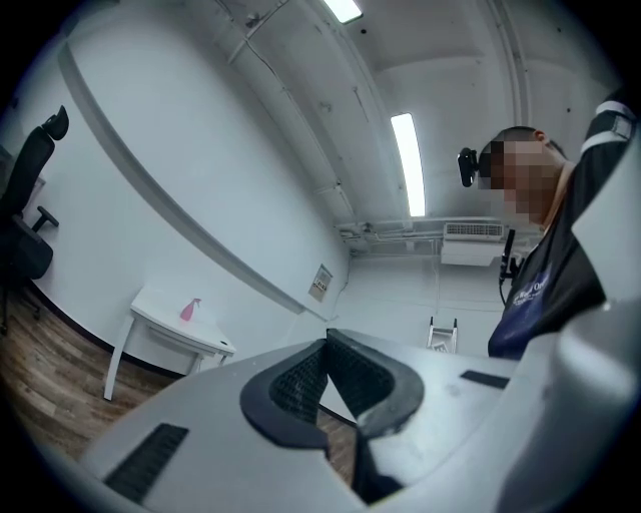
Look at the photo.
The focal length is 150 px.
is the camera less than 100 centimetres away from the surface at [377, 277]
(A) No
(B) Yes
(A) No
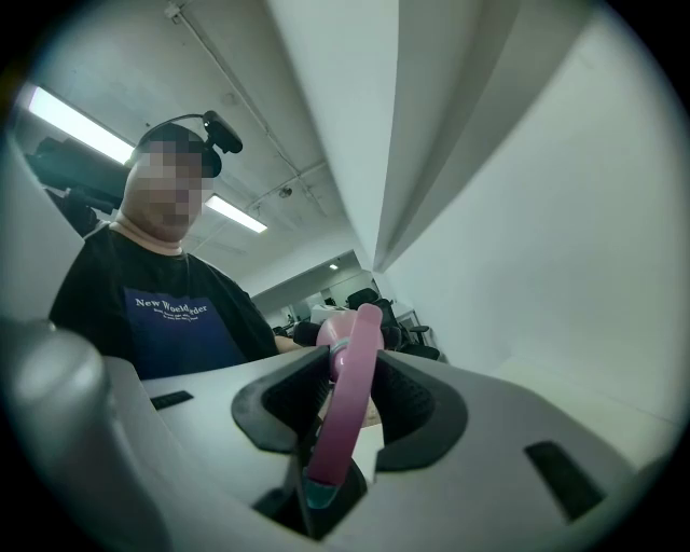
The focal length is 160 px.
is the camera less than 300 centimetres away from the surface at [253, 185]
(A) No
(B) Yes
(B) Yes
